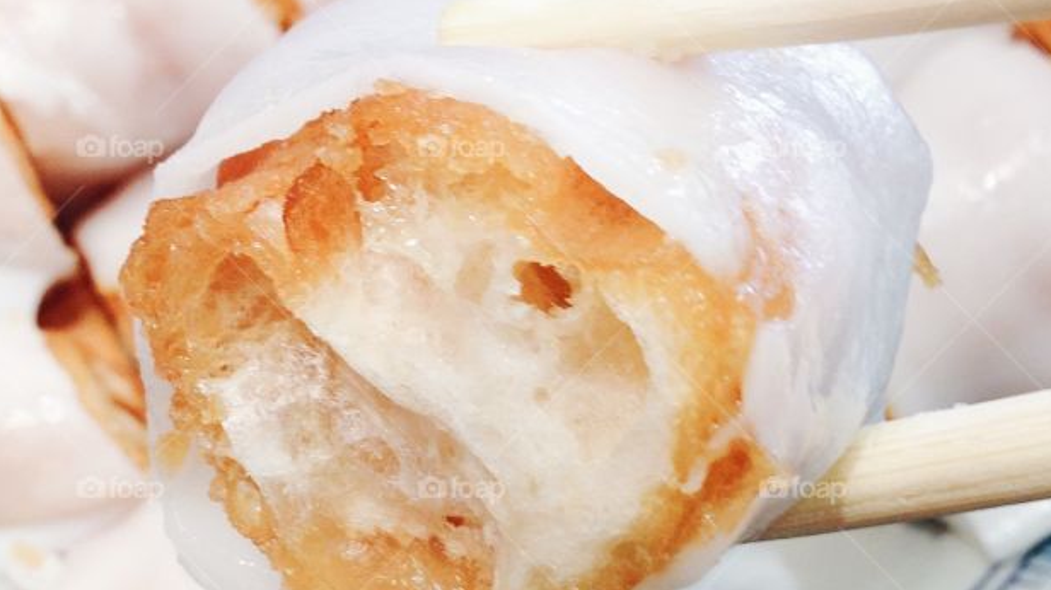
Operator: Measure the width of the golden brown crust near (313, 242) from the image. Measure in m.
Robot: 0.035 metres.
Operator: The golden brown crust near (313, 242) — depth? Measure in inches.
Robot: 5.4 inches.
